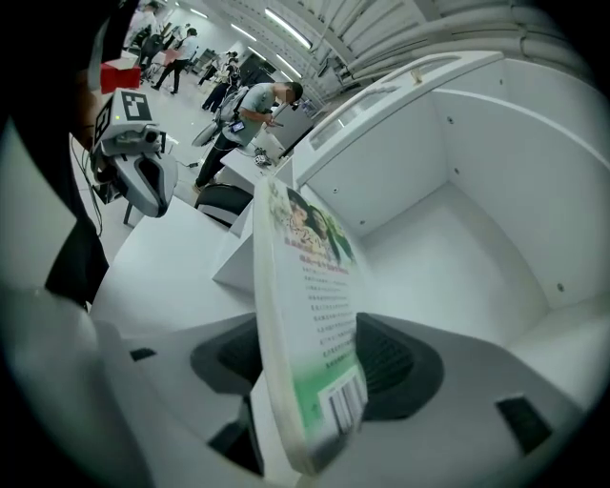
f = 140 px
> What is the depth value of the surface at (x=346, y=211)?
I'd say 328 millimetres.
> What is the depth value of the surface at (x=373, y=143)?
I'd say 218 millimetres.
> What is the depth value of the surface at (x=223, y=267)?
I'd say 457 millimetres.
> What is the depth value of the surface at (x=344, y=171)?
I'd say 257 millimetres.
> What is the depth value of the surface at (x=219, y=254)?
I'd say 570 millimetres.
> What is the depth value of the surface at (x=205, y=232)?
I'd say 563 millimetres.
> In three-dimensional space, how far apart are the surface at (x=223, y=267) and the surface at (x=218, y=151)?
~1245 millimetres
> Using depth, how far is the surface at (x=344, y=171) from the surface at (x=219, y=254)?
Estimated: 586 millimetres.
